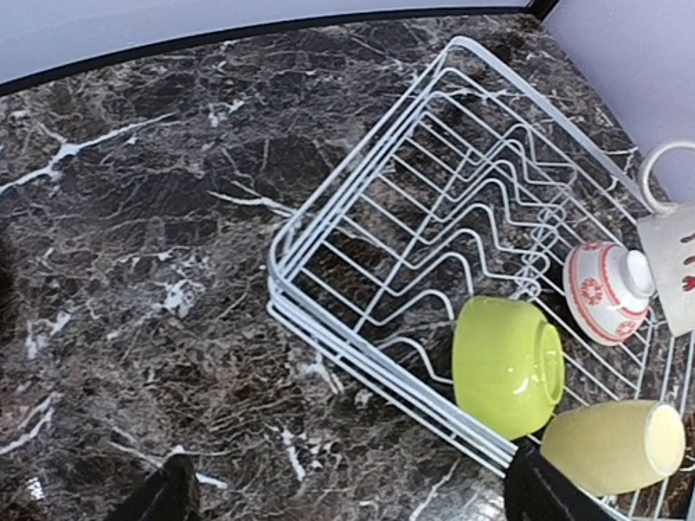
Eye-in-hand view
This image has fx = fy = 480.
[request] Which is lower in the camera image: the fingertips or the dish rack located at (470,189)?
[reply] the fingertips
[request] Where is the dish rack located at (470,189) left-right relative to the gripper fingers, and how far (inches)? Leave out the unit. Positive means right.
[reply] 5
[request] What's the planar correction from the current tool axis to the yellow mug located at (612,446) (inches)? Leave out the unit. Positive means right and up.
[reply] 8, -7
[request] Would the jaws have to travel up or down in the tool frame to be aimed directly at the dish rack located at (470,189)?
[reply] down
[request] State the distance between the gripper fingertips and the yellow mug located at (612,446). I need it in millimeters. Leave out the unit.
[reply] 292
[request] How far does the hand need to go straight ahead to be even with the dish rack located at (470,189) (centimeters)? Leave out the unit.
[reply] 40
